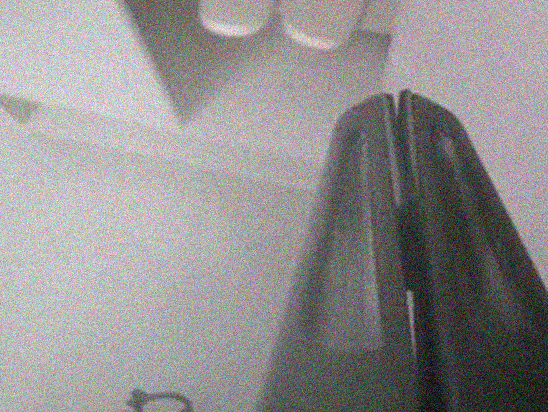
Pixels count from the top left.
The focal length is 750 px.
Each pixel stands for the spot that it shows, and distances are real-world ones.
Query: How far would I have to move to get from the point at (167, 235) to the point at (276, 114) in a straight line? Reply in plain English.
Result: Taking depth into account, the point at (167, 235) and the point at (276, 114) are 248 mm apart.
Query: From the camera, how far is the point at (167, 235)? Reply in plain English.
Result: The point at (167, 235) has a depth from the camera of 1089 mm.
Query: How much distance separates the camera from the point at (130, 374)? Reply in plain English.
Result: Along the camera's viewing axis, the point at (130, 374) is 1061 mm out.
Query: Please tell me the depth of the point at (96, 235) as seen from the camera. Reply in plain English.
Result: From where the picture was taken, the point at (96, 235) is about 1098 mm away.
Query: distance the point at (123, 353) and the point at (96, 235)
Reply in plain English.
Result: A string stretched from the point at (123, 353) to the point at (96, 235) would measure 172 mm.
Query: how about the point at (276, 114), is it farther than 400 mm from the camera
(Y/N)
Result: Y
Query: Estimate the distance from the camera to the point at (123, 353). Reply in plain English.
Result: The point at (123, 353) appears at a camera distance of 1065 mm.
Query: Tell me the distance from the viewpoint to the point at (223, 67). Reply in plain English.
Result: The camera sees the point at (223, 67) at a depth of 1002 mm.
